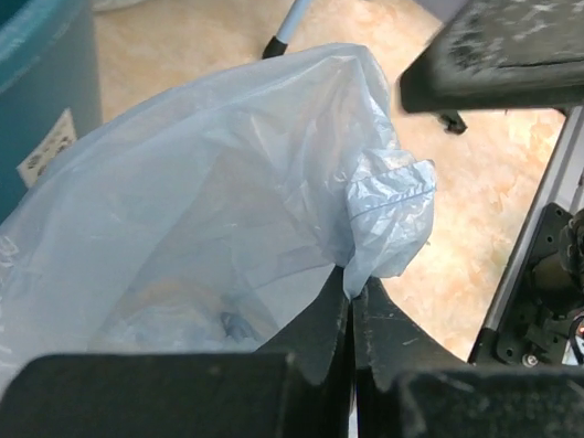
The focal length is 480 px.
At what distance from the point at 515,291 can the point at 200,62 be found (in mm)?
382

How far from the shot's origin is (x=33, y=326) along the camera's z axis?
0.179 meters

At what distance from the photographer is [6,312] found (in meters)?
0.174

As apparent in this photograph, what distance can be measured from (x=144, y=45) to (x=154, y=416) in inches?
19.07

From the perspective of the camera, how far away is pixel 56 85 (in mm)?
175

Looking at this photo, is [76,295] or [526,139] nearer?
[76,295]

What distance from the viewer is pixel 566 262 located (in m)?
0.399

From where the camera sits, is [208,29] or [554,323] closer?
[554,323]

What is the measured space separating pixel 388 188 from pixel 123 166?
0.303 ft

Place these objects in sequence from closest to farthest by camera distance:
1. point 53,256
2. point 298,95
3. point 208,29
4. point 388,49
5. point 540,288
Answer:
point 298,95, point 53,256, point 540,288, point 208,29, point 388,49

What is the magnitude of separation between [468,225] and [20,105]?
418 mm

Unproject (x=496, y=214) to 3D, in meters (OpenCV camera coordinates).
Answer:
(0.220, -0.005, 0.491)

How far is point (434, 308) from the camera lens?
43.4cm

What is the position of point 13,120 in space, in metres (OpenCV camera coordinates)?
(-0.087, -0.031, 0.161)

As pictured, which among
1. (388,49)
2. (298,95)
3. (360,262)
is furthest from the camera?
(388,49)

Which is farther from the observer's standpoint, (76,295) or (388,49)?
(388,49)

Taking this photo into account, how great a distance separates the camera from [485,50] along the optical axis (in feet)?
0.329

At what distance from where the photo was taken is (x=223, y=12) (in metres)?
0.503

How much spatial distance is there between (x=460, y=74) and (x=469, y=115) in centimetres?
47.5

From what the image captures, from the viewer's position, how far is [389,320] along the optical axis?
95mm

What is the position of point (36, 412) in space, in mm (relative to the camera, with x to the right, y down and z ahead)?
(-17, 13, 34)

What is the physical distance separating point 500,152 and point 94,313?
47.6 centimetres

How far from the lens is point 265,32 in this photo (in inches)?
19.98
